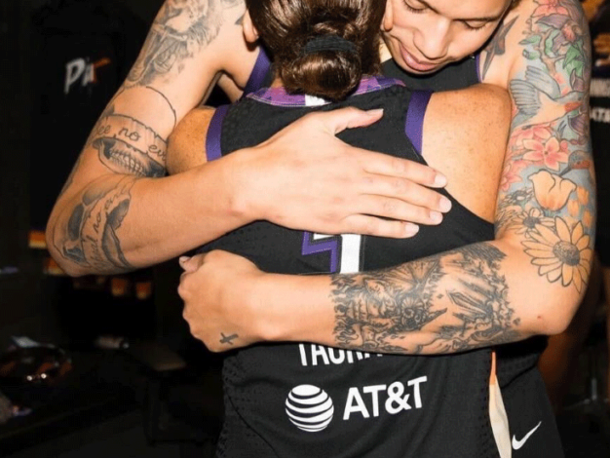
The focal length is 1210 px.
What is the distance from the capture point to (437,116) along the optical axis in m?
1.31

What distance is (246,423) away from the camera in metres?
1.38

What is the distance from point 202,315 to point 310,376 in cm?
14

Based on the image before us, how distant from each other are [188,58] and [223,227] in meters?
0.39

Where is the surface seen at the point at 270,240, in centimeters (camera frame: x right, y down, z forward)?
(-4, 1, 136)

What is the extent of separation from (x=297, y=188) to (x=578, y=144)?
0.43 m

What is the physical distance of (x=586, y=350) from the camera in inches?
191

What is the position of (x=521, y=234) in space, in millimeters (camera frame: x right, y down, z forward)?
(246, 6, 1370)

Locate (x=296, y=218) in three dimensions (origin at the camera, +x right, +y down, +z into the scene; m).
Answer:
(-0.01, -0.01, 1.31)

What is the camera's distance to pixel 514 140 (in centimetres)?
148

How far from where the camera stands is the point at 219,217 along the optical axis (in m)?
1.33

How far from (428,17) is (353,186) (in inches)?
10.7

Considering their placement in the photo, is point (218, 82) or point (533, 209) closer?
point (533, 209)

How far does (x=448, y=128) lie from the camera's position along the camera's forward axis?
1.31 metres

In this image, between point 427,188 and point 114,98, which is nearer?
point 427,188

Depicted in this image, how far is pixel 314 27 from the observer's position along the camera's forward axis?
1.25 m

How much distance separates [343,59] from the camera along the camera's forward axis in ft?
4.09

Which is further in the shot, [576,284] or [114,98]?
[114,98]

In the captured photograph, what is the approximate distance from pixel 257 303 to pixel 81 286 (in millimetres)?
2854

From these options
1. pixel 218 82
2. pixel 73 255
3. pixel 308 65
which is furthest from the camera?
pixel 218 82

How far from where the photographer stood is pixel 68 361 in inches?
147

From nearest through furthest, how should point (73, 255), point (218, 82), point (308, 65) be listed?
point (308, 65) → point (73, 255) → point (218, 82)

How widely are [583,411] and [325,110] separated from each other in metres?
3.20
